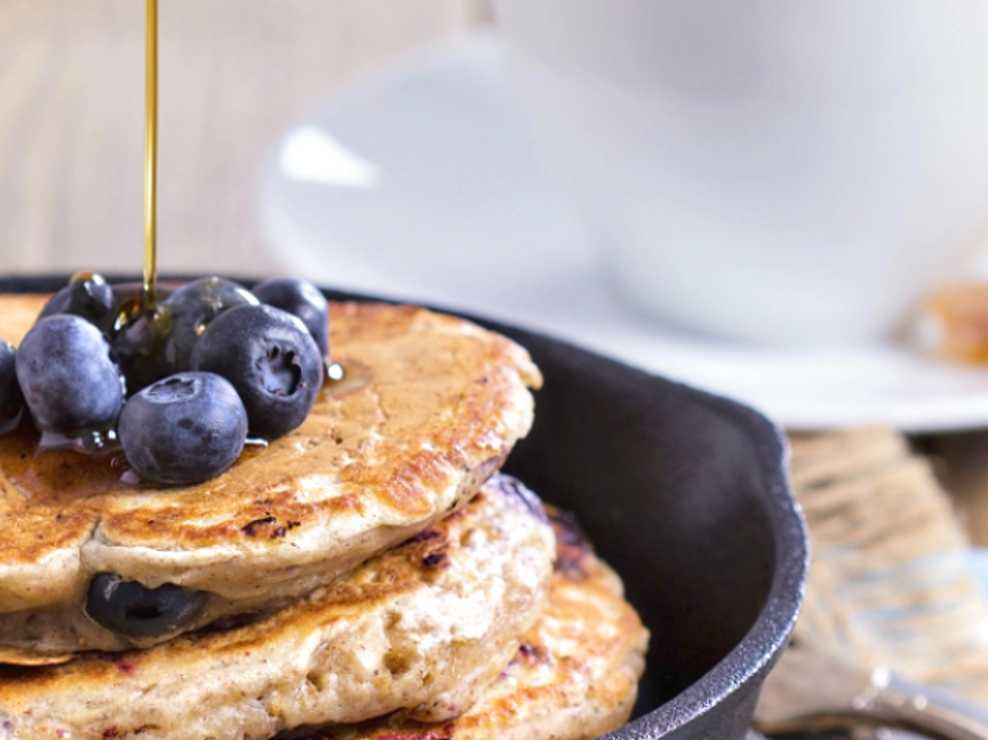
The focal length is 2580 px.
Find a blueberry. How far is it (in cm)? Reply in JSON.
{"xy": [177, 328], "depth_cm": 32.8}
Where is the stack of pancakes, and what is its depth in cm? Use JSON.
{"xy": [11, 539], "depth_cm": 30.5}
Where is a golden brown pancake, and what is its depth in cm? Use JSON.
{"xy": [27, 508], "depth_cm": 31.5}
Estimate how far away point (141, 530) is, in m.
0.303
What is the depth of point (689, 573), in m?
0.372
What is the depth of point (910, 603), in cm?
45.9
